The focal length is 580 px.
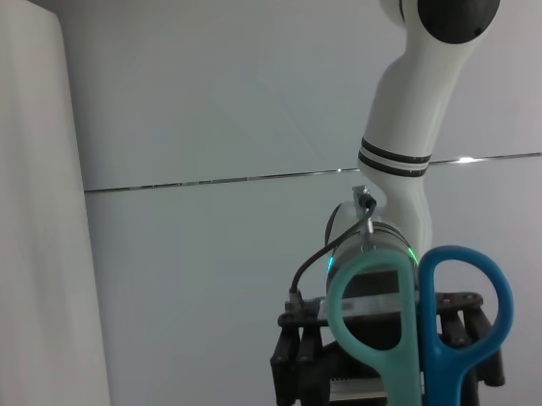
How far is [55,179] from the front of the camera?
0.61 metres

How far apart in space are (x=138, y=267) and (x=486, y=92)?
0.52 meters

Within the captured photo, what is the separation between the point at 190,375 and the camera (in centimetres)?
82.0

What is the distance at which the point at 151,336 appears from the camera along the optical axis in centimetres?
80.4

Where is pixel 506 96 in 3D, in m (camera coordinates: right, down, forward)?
(0.318, -0.143, 0.789)

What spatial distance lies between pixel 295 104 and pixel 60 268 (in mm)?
355

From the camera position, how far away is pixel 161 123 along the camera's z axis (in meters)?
0.75

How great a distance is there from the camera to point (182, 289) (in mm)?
797

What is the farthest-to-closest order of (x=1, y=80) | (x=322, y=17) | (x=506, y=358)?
(x=506, y=358), (x=322, y=17), (x=1, y=80)

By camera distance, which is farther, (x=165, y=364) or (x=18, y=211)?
(x=165, y=364)

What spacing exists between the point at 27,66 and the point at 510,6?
0.59m

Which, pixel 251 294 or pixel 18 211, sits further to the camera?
pixel 251 294

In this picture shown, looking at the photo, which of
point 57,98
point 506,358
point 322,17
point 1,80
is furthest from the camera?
point 506,358

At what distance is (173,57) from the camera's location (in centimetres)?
73.6

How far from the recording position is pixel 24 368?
468 millimetres

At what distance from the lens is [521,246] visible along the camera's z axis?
0.83 metres

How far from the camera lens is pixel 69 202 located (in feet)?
2.19

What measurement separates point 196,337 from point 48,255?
0.30 m

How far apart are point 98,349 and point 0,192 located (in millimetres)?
374

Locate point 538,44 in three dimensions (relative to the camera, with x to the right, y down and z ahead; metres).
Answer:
(0.356, -0.211, 0.779)

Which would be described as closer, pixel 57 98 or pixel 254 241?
pixel 57 98

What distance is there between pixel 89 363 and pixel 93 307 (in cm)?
7.8

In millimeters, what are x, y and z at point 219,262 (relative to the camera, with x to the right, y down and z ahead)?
(-71, 81, 795)
